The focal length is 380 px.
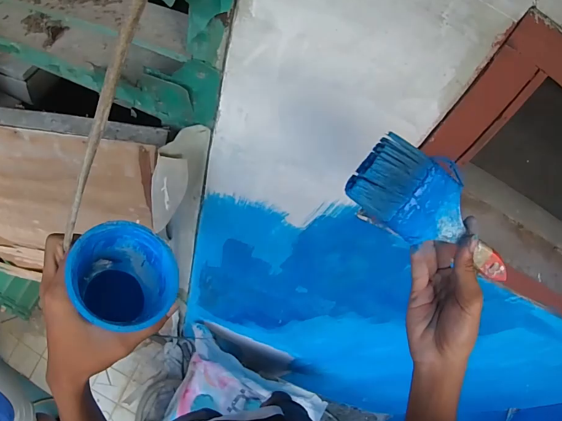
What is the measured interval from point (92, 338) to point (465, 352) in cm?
33.0

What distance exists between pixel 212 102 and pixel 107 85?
0.324 m

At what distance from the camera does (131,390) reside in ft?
6.783

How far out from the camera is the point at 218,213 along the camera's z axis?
2.274 feet

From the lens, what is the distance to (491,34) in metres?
0.265

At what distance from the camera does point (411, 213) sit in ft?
0.948

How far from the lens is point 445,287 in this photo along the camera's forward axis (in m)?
0.339

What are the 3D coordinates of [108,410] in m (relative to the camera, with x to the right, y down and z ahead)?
(-1.025, 1.264, 1.924)

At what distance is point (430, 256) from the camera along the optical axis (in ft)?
1.071

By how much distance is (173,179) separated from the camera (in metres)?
0.523

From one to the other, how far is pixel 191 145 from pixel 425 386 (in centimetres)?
44.9

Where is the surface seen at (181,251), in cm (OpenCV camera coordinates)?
(-25.4, 10.7, 94.9)

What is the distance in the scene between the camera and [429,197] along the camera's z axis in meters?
0.285

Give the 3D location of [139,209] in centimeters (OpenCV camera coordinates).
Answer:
(-26.5, -0.2, 67.7)

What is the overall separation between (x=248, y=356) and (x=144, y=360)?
0.772 metres

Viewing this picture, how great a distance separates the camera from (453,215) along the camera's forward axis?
0.296 metres
